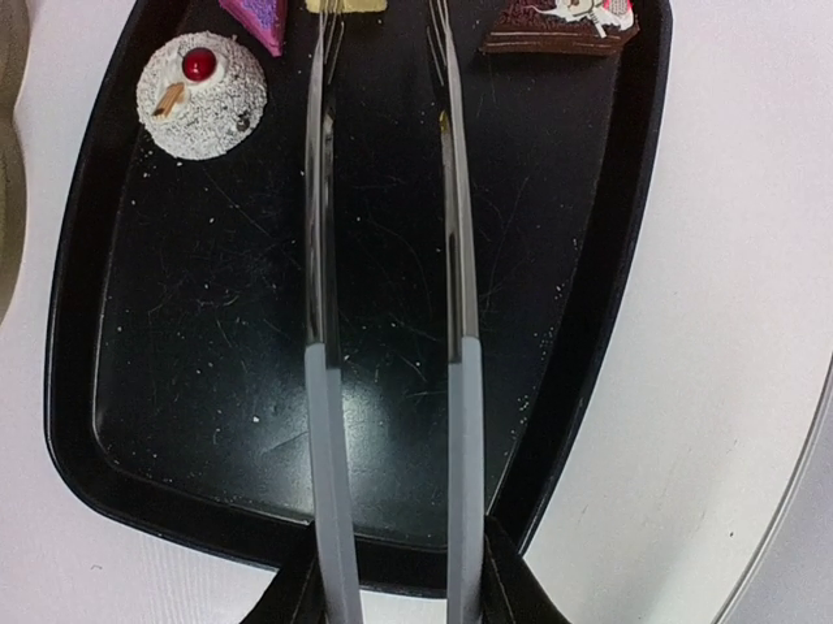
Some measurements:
Please provide the x, y, z coordinates, in mm, of the red cherry in a frame centered at the closed fingertips of the gripper and aligned with the camera (x right, y down, z forward).
Answer: -74, -143, 39
